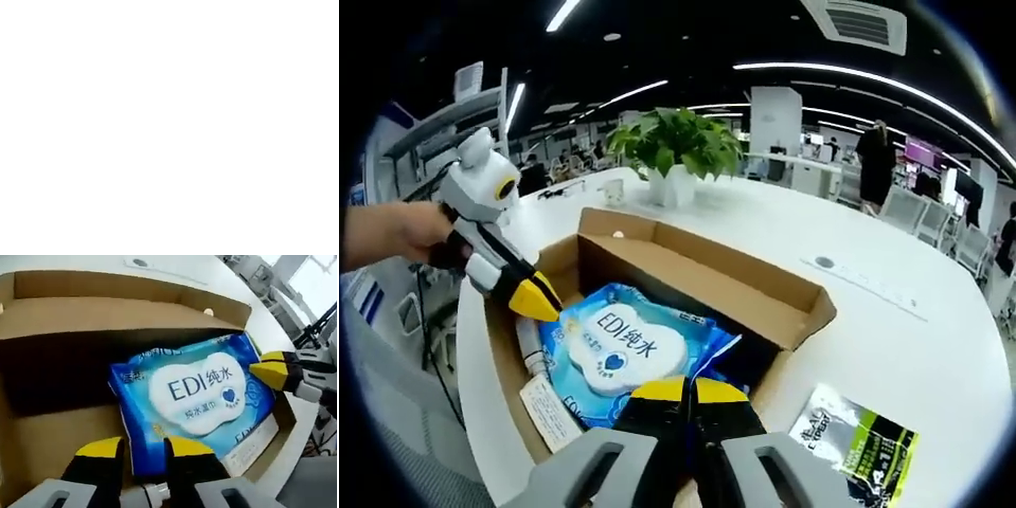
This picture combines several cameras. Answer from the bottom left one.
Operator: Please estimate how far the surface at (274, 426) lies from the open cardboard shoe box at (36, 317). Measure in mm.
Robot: Straight line: 291 millimeters.
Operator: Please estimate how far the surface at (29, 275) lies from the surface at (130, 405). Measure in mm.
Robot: Straight line: 213 millimeters.
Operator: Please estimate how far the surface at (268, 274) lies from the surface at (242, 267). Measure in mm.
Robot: Straight line: 802 millimeters.
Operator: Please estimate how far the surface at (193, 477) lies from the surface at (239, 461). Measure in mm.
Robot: Straight line: 105 millimeters.
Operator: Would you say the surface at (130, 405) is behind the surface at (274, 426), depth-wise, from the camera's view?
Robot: no
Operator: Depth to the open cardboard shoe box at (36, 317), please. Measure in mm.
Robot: About 118 millimeters from the camera.
